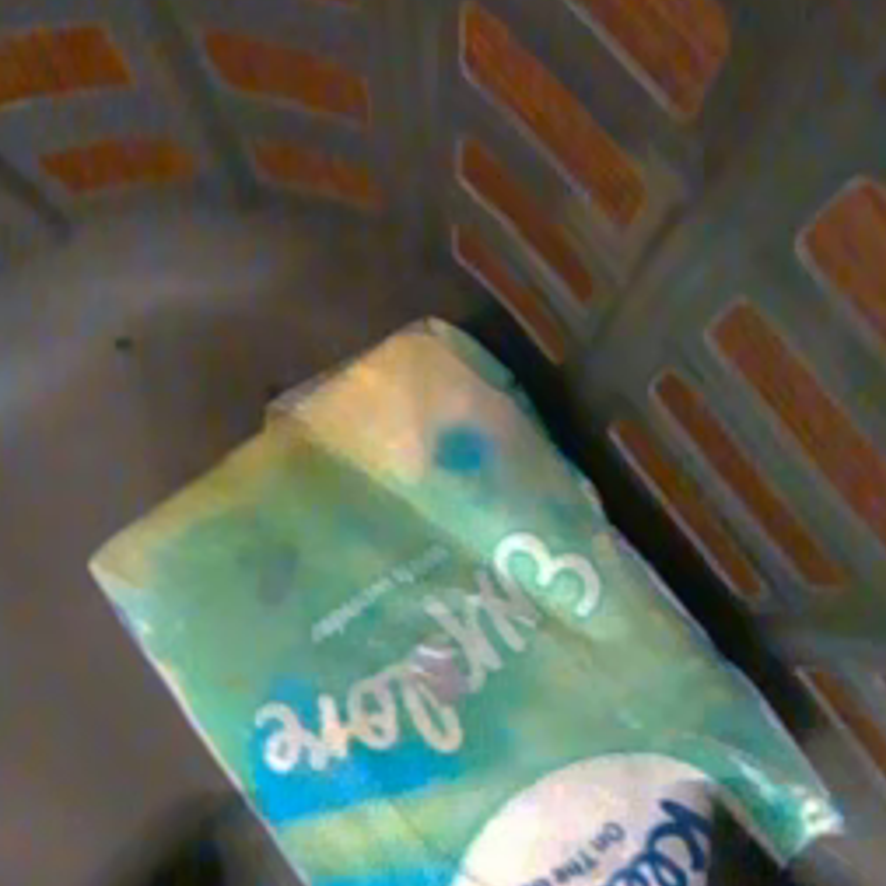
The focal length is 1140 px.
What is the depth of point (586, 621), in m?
0.133
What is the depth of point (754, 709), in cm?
13.7
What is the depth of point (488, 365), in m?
0.145
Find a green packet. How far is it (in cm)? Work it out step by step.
Location: (474, 716)
Opposite edges: (268, 819), (637, 558)
Span in the image = √((637 − 268)² + (819 − 558)²) = 452 px
Actual span ≈ 5.3 cm
Depth = focal length × actual span / span in the image = 1140 × 5.3 / 452 = 13.4 cm
